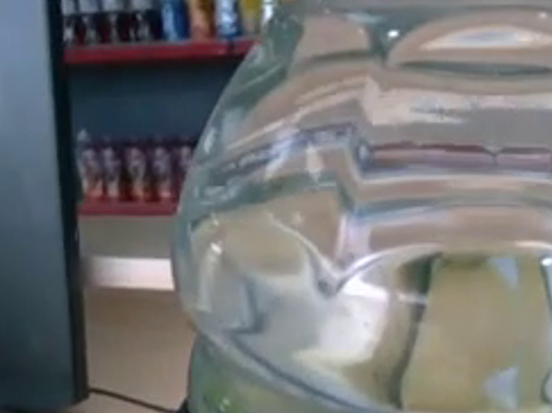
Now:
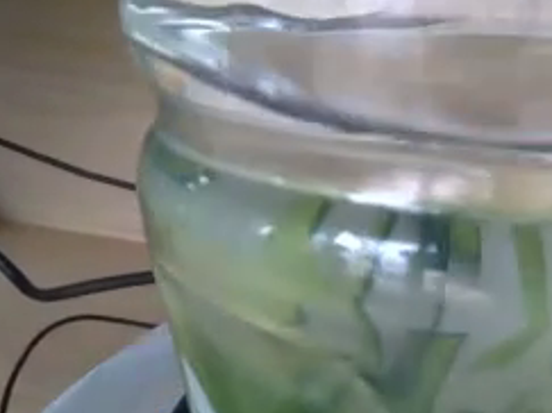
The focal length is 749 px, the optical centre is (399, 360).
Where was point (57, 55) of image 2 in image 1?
[130, 318]
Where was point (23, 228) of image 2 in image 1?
out of view
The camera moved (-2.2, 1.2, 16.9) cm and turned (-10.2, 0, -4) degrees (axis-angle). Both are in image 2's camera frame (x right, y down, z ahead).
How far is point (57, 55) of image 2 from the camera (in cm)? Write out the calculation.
Match in image 1: (130, 318)
Lens distortion: small
Without the rotation = (130, 318) rotated by (10.2, 0, 4) degrees = (131, 162)
Shift in y = 162 - 55 = 107 px
Pixels from centre = 162 - 360 = -198 px
Depth = (focal length * move down - pixels from centre * move ahead) / shift = (749 * 1.2 - (-198) * 16.9) / 107 = (898.8 - (-3346.2)) / 107 = 4245 / 107 = 39.7 cm
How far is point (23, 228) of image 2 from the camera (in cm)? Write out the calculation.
Match in image 1: out of view, so can't triangulate
Estimated depth: about 44.3 cm
